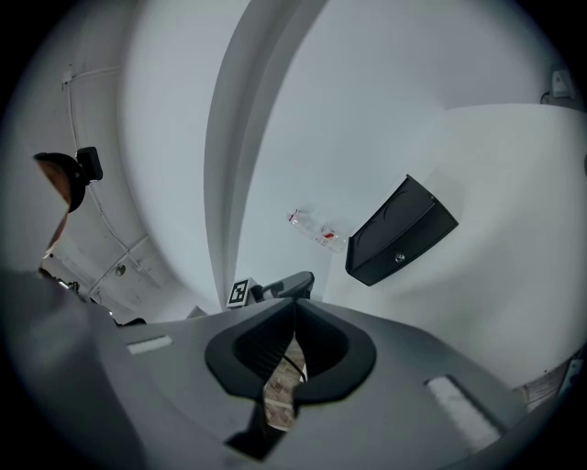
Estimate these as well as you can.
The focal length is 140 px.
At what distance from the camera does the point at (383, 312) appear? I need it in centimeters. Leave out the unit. 22.8
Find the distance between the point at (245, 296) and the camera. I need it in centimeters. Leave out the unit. 25.1
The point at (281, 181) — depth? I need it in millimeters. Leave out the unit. 598
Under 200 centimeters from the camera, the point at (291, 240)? Yep.
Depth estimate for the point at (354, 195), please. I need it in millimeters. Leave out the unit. 534
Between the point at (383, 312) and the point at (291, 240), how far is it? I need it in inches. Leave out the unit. 24.1
